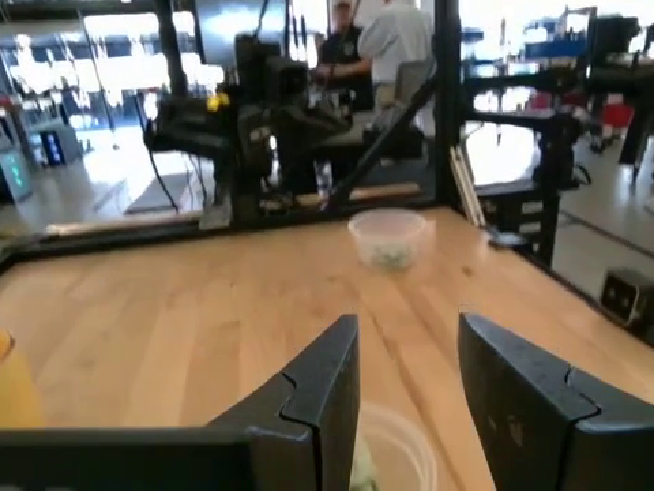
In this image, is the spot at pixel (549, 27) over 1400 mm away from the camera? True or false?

true

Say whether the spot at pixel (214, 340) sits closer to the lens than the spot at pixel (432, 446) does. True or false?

false

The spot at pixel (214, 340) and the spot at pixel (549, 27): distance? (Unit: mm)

4116 mm

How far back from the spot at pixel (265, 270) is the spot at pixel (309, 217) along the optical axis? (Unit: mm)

157 mm

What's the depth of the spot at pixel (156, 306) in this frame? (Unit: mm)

552 mm

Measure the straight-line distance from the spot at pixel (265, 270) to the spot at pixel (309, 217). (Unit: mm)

186 mm

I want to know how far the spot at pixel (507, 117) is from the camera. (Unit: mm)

846 mm

